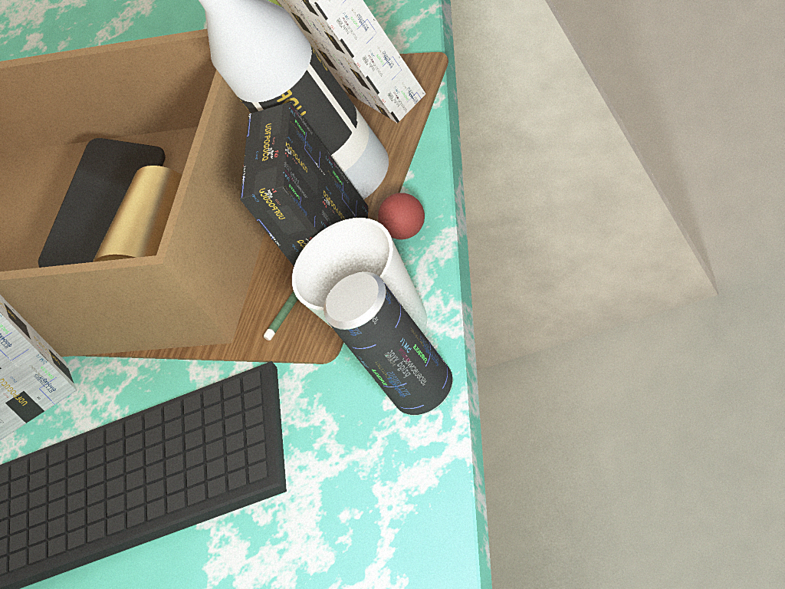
dist the keyboard located at <142, 477> to the box located at <293, 180> (m): 0.28
the surface at <656, 443> compared to the keyboard located at <142, 477>, nearer: keyboard located at <142, 477>
the phone located at <95, 199> distance from viewpoint (m): 2.14
the phone located at <95, 199>–the can located at <388, 343> distance (m): 0.46
the can located at <388, 343> observed depth (m): 1.79
